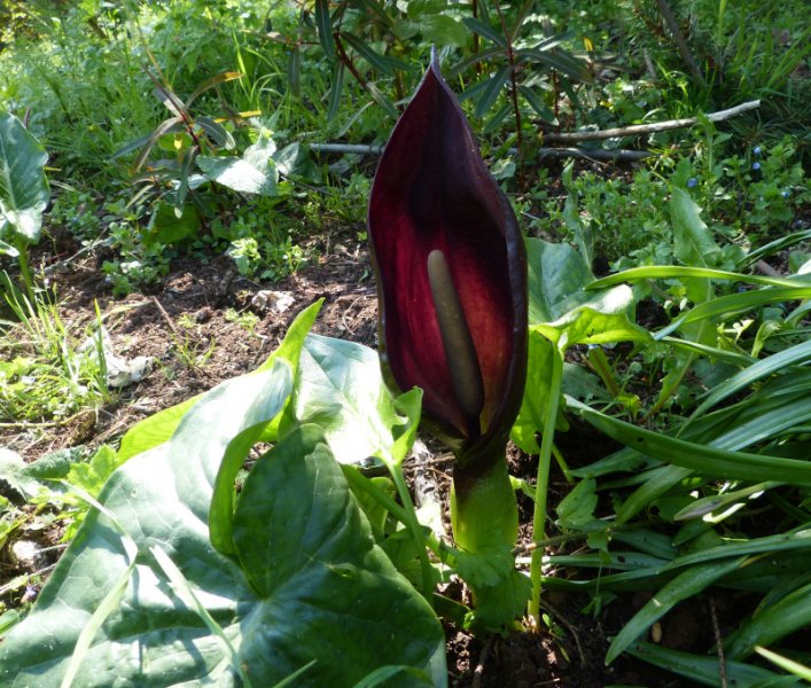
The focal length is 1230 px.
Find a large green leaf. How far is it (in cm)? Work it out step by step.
Pixel: (324, 577)
Edge pixels: (264, 458), (395, 682)
Apparent span = √((395 − 264)² + (682 − 458)²) = 259 px
Physical span ≈ 14.8 cm
Distance from the camera = focal length × physical span / apparent span = 1230 × 14.8 / 259 = 70.3 cm
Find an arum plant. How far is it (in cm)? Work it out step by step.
Pixel: (455, 322)
Edge pixels: (433, 61), (501, 625)
Apparent span = √((501 − 433)² + (625 − 61)²) = 568 px
Physical span ≈ 36.5 cm
Distance from the camera = focal length × physical span / apparent span = 1230 × 36.5 / 568 = 79.0 cm
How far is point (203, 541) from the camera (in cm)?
72.3
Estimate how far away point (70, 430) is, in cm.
112.5
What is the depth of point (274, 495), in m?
0.71
